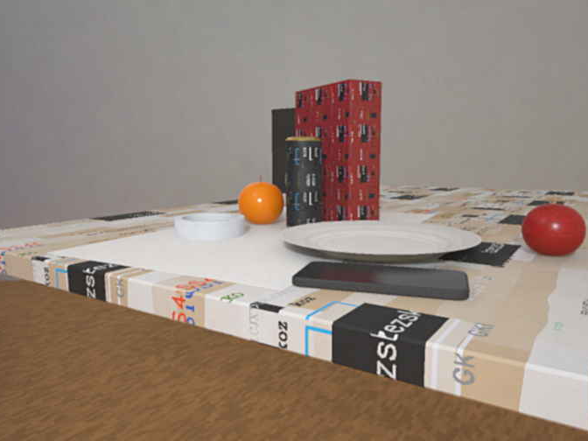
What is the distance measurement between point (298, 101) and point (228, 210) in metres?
0.26

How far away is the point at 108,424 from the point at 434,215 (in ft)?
4.80

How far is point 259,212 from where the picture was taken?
28.39 inches

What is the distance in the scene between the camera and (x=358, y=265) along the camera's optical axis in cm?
44.2

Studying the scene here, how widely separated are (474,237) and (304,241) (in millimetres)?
191

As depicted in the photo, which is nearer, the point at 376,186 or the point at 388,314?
the point at 388,314

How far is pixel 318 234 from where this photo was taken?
60.5 cm

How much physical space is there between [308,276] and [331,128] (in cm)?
40.2

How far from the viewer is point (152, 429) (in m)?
1.69

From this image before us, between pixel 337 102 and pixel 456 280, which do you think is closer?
pixel 456 280

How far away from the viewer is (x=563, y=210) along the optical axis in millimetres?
499

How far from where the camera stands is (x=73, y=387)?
1995mm

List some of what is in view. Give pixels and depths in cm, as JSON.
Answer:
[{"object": "phone", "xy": [384, 280], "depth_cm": 39.0}, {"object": "can", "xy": [304, 180], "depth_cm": 68.1}, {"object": "box", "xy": [345, 145], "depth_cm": 72.3}]

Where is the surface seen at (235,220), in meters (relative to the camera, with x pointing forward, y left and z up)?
(0.638, 0.078, 0.001)

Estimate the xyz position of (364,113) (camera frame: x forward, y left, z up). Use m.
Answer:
(0.723, -0.106, 0.161)

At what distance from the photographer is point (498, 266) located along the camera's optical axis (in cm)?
47.6

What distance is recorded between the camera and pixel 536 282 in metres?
0.42
